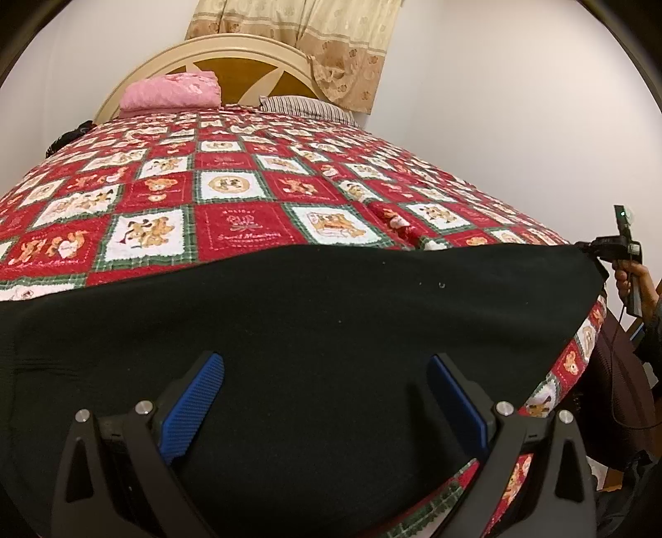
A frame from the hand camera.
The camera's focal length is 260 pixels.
1. Find the difference in distance from the camera, pixel (399, 78) versus the pink pillow seen at (170, 89).
72.0 centimeters
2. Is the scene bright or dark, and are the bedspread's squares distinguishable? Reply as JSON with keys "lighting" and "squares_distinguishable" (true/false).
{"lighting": "bright", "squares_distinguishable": true}
3. If you stretched a string from the striped pillow seen at (302, 106) straight to pixel (362, 480), how long would it be?
159.5 centimeters
4. Estimate depth: pixel (340, 255).
16.6 centimeters
5. Say the depth of pixel (300, 146).
51.9 centimeters
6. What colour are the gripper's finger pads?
Blue
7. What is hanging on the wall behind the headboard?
A patterned curtain
